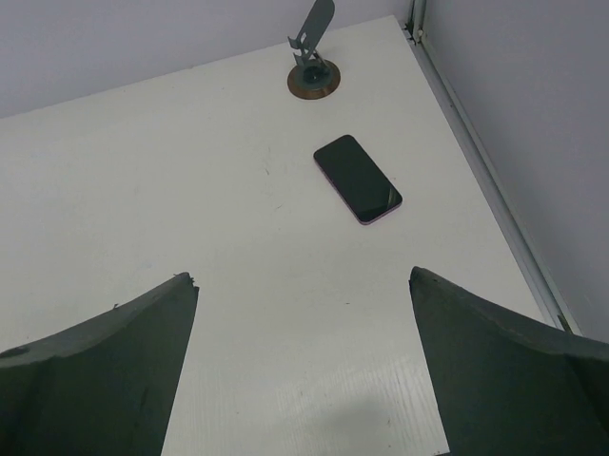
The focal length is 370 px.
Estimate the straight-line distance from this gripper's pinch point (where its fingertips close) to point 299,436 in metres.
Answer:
0.340

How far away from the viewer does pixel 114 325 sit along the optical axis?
0.091 m

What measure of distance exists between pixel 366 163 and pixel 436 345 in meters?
0.454

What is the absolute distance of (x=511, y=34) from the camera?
445 millimetres

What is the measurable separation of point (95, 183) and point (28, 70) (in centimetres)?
26.3

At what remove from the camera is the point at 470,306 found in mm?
99

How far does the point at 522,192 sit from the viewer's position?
49.9 centimetres

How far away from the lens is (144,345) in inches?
3.99

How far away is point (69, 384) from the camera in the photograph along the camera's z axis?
2.76 inches

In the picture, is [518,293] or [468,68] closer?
[518,293]

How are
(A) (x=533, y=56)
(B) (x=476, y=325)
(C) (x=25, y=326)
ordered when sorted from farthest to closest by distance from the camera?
(C) (x=25, y=326), (A) (x=533, y=56), (B) (x=476, y=325)

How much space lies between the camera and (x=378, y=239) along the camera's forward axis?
0.504m

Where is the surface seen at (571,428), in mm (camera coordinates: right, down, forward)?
(45, 33, 62)

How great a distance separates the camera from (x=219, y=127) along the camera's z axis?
63.1 centimetres

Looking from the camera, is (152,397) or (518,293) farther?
(518,293)

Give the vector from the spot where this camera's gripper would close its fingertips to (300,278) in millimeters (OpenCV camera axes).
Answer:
(-6, 44, 346)

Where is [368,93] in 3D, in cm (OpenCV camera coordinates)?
(10.6, -23.4, 62.0)

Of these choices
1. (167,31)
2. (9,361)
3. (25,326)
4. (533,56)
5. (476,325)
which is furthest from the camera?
(167,31)

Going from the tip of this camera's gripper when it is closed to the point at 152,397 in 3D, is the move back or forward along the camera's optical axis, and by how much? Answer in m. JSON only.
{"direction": "back", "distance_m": 0.043}

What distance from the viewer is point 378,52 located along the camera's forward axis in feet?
2.157

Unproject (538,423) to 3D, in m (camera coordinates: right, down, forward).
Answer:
(0.043, 0.035, 0.068)

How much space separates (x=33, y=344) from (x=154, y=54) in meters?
0.734

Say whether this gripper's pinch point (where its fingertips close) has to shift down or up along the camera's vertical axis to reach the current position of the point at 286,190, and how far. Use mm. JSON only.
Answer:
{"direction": "up", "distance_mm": 81}

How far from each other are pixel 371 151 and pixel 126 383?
0.524 metres

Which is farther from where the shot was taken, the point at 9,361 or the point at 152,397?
the point at 152,397

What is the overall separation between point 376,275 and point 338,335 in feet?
0.303

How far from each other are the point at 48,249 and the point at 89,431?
1.996 ft
